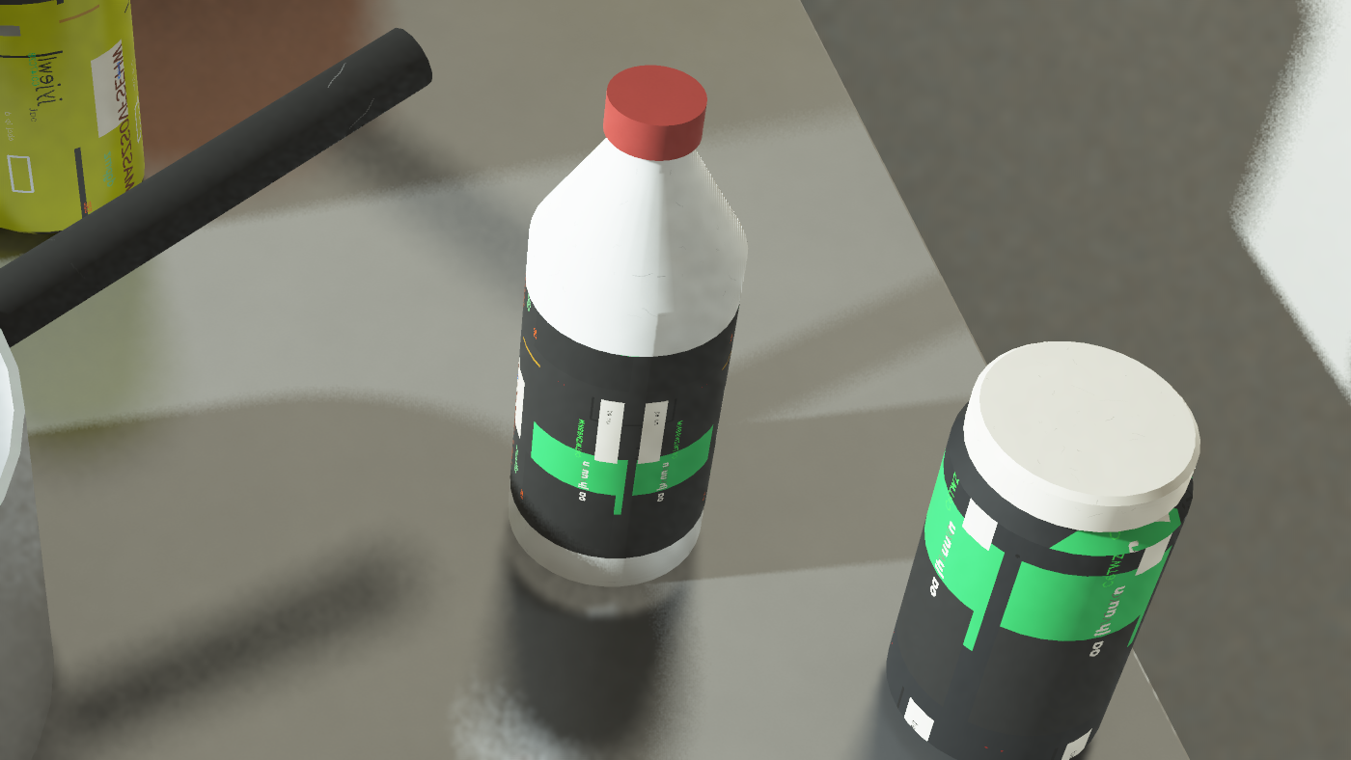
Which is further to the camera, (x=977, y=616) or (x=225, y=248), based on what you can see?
(x=225, y=248)

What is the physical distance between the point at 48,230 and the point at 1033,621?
0.419 m

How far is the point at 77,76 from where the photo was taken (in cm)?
76.7

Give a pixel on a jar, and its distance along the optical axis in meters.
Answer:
(1040, 552), 0.600 meters

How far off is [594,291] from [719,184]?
26.5 cm

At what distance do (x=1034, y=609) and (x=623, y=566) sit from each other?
0.513 feet

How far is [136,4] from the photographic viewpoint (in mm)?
933

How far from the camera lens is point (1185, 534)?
47.33 inches

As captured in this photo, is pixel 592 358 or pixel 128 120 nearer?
pixel 592 358

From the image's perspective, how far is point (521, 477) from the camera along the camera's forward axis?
0.707m

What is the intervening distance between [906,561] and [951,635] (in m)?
0.100

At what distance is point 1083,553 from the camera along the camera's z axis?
0.598 metres

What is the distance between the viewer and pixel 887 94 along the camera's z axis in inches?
62.51

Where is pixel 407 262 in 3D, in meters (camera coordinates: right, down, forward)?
(-0.107, -0.047, 0.827)

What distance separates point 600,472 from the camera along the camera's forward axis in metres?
0.678

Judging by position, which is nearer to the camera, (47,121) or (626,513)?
(626,513)

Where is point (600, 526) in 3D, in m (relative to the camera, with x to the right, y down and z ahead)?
(-0.025, 0.049, 0.696)

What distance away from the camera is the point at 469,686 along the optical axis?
681 millimetres
